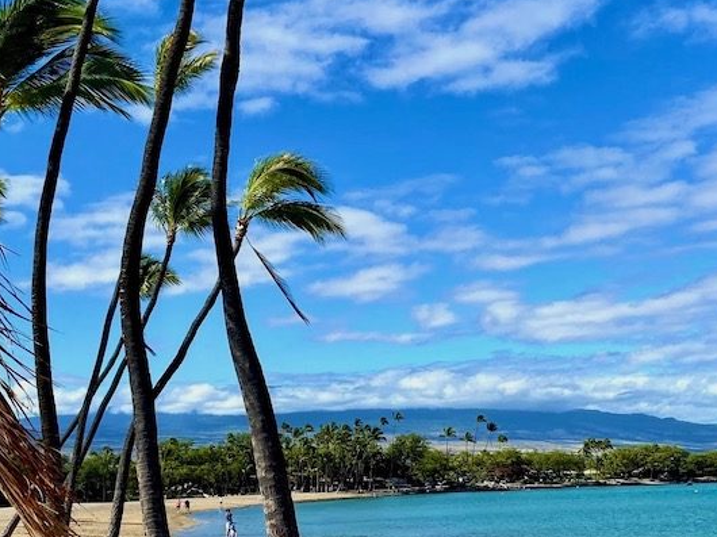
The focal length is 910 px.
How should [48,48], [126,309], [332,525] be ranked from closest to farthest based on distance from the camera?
1. [126,309]
2. [48,48]
3. [332,525]

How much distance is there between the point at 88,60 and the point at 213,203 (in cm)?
513

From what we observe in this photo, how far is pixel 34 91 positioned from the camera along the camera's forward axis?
11.5 metres

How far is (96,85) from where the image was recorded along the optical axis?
37.9 feet

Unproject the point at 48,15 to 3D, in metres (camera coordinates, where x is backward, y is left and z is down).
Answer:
(-11.13, 3.62, -2.94)

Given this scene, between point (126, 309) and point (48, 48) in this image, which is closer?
point (126, 309)

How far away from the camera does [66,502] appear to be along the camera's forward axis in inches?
96.9

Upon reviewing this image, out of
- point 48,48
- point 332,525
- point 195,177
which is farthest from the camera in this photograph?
point 332,525

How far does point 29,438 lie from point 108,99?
33.4ft

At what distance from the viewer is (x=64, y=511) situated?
229cm

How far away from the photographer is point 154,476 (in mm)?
8246

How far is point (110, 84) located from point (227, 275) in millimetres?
5360

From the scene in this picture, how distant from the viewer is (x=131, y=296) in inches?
326

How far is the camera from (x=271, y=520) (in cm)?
681

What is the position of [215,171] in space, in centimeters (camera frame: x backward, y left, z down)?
(-733, 112, -76)

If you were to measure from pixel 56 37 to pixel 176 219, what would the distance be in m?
6.67

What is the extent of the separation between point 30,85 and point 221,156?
17.2ft

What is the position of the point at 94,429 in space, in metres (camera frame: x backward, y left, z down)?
(-21.03, 6.04, 3.71)

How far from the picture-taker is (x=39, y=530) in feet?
7.02

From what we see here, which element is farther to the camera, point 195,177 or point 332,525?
point 332,525

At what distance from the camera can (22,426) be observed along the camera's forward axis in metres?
2.12

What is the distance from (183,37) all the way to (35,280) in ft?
12.3
